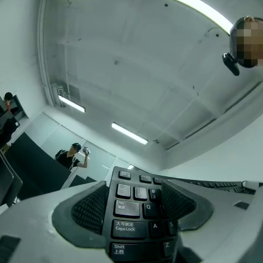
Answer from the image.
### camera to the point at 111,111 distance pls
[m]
Around 3.36 m.

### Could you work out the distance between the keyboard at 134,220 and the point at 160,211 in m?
Somewhere around 0.03 m.

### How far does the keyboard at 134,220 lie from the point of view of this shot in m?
Its depth is about 0.06 m.

